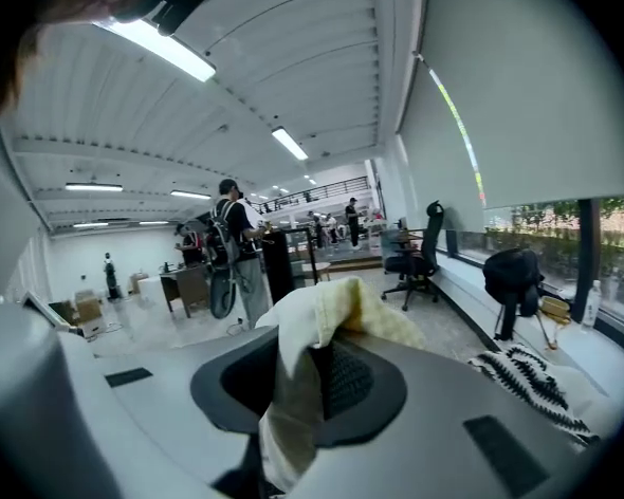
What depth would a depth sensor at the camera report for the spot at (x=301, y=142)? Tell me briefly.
The spot at (x=301, y=142) lies at roughly 2.95 meters from the camera.
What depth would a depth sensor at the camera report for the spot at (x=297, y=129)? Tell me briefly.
The spot at (x=297, y=129) lies at roughly 2.50 meters from the camera.
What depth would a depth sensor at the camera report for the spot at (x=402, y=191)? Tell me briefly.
The spot at (x=402, y=191) lies at roughly 2.58 meters from the camera.
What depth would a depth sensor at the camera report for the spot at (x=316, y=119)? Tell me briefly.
The spot at (x=316, y=119) lies at roughly 2.32 meters from the camera.
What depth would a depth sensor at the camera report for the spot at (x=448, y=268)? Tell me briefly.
The spot at (x=448, y=268) lies at roughly 1.40 meters from the camera.
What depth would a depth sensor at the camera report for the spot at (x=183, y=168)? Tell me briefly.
The spot at (x=183, y=168) lies at roughly 2.67 meters from the camera.
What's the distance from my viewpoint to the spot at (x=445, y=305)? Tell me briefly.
The estimated depth of the spot at (x=445, y=305) from the camera is 1.39 meters.
